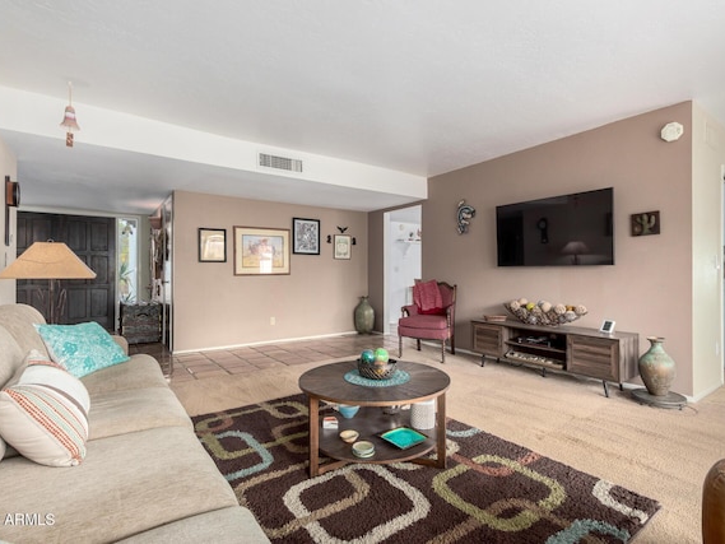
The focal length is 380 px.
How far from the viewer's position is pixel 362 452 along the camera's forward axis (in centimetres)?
188

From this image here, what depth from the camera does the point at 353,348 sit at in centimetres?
534

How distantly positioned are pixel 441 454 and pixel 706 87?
10.8 ft

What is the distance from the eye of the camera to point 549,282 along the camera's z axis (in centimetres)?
400

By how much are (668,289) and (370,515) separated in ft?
10.2

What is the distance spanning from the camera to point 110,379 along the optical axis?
2.21m

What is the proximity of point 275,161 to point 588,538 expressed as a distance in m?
3.96

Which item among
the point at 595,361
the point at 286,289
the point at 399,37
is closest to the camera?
the point at 399,37

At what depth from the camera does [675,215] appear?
3.10 m

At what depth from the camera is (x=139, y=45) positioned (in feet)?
7.67

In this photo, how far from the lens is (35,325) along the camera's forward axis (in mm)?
2191

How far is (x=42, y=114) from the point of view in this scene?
3005 millimetres

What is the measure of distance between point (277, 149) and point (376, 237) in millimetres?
2861

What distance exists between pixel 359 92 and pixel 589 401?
3.06 metres

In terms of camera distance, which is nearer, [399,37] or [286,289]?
[399,37]

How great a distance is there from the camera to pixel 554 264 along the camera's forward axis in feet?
12.8

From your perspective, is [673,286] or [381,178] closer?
[673,286]

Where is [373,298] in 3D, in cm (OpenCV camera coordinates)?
(21, 47, 673)

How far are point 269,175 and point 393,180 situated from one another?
5.73ft

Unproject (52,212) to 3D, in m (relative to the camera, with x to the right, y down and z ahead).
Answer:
(-5.24, -1.01, 6.59)

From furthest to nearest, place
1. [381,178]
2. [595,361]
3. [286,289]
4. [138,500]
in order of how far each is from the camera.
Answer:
[286,289], [381,178], [595,361], [138,500]

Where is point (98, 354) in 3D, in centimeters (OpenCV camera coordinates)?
(-167, 53, 246)
